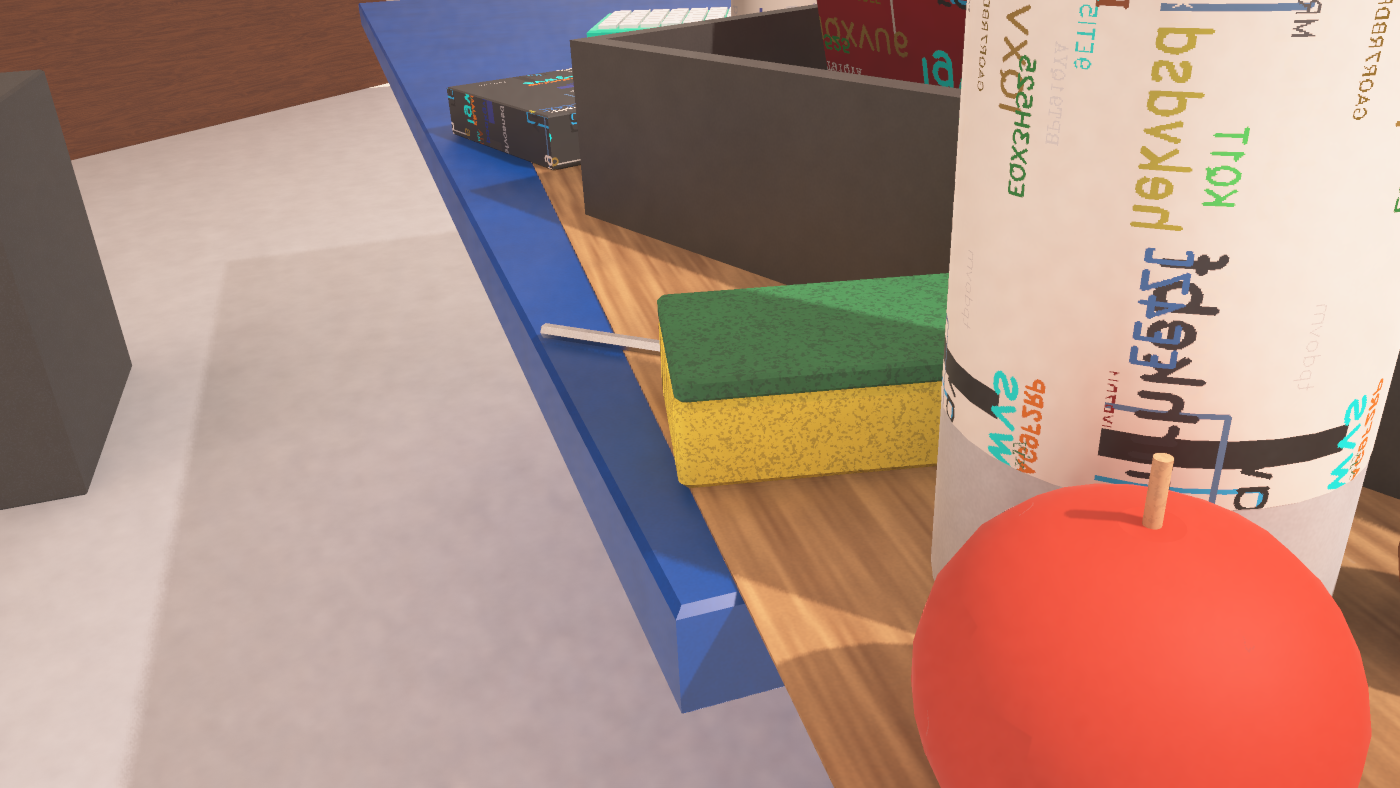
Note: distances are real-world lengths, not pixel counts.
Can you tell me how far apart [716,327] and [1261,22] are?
0.156 meters

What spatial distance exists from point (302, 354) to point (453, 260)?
1.760 ft

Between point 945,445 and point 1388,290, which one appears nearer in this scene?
point 1388,290

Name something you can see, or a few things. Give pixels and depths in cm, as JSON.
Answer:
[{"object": "sponge", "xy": [803, 378], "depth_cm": 25.0}]

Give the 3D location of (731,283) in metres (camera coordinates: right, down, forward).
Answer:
(0.012, -0.040, 0.391)

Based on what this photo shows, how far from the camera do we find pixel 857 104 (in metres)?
0.335

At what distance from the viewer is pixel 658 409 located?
0.301 metres

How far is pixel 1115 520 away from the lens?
143mm

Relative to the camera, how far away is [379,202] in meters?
2.881

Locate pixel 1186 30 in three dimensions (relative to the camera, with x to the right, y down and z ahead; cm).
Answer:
(6.5, -4.9, 14.3)

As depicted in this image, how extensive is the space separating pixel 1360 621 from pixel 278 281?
93.91 inches

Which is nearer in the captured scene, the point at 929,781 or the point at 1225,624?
the point at 1225,624

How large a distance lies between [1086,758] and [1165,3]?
98 mm

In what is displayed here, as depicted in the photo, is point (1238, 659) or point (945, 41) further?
point (945, 41)

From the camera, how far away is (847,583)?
22.5cm

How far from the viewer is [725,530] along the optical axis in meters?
0.245

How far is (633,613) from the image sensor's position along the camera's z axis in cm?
123.1

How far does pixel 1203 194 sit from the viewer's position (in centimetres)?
15.1
